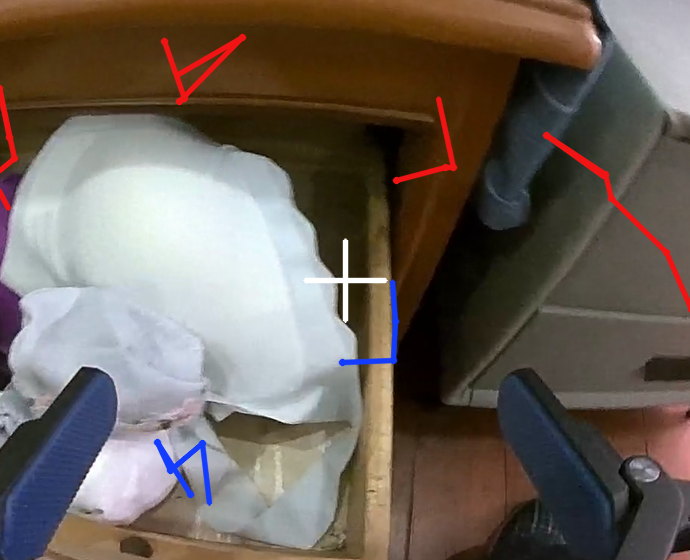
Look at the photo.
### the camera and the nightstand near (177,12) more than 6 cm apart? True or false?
true

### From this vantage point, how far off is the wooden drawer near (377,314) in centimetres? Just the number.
26.1

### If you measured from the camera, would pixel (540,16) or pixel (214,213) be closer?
pixel (540,16)

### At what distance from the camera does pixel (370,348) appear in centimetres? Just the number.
25.1

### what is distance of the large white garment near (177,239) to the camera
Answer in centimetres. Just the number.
20.8

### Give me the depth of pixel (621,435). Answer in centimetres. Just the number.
62.8

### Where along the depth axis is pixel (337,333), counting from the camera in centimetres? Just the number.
24.0

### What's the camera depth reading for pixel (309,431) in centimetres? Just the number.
29.5

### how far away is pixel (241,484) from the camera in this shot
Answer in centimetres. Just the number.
26.0

